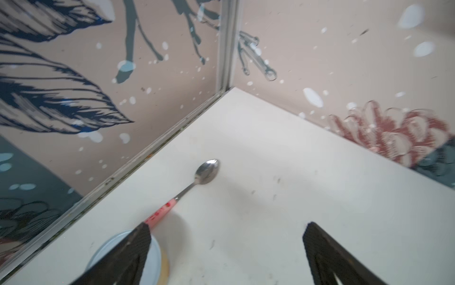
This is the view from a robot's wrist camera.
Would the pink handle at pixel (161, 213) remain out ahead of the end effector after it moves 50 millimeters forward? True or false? true
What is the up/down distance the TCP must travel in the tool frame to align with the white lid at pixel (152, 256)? 97 millimeters down
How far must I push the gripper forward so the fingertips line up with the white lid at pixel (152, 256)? 39 millimeters
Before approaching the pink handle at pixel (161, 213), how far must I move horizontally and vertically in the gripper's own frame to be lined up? 101 millimeters left, then 121 millimeters down
